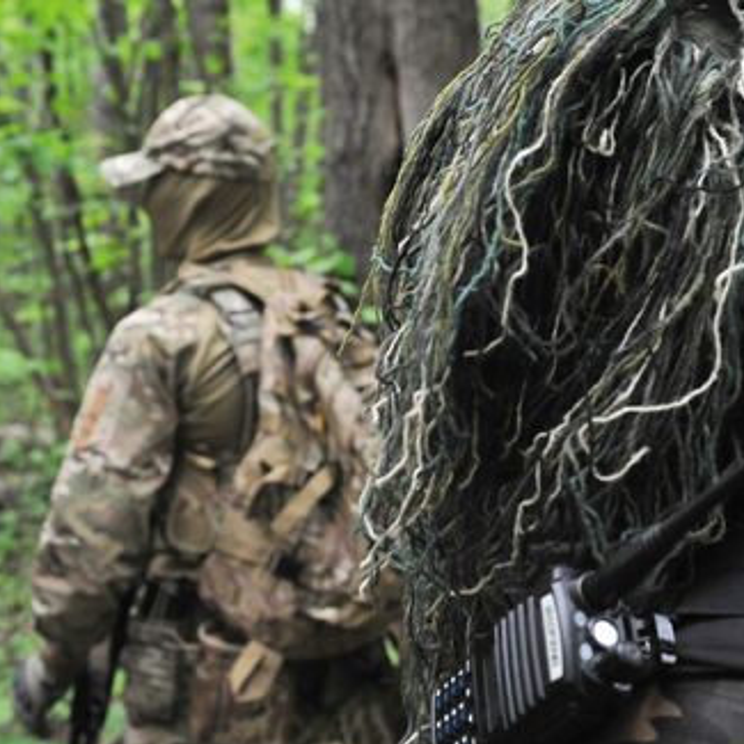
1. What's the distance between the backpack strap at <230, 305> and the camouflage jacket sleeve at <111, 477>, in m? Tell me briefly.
Roughly 0.27 meters.
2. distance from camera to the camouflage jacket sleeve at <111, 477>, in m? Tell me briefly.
Maybe 1.99 meters.
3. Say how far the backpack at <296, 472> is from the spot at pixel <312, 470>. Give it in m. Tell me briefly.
My estimate is 0.02 meters.
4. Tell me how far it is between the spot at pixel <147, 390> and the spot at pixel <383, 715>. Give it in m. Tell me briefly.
Looks like 0.53 meters.
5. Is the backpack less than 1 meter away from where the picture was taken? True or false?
False.
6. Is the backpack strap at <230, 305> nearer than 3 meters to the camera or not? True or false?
True.
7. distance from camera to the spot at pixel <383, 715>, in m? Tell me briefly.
2.13 meters, roughly.
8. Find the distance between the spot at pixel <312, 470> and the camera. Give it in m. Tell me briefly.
Maybe 2.01 meters.
